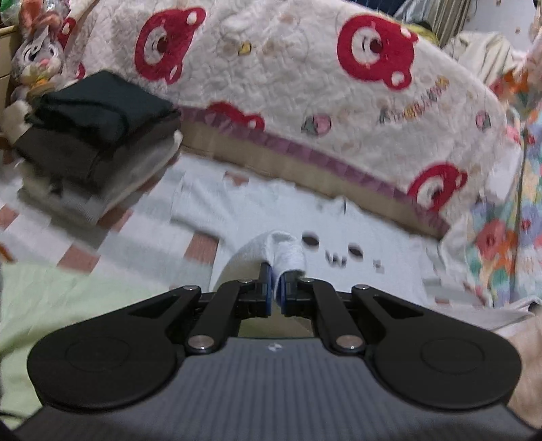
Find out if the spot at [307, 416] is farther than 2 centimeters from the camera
yes
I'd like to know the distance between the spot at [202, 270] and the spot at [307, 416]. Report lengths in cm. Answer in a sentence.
That's roughly 40.5 centimeters.
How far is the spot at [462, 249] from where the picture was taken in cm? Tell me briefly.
Roughly 70.6 centimeters from the viewpoint.
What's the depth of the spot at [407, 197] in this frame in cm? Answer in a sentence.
The camera is 72.2 centimeters from the spot at [407, 197].
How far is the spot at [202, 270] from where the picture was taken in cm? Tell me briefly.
41.5 centimeters.
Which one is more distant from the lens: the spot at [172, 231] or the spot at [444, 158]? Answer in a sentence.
The spot at [444, 158] is deeper.
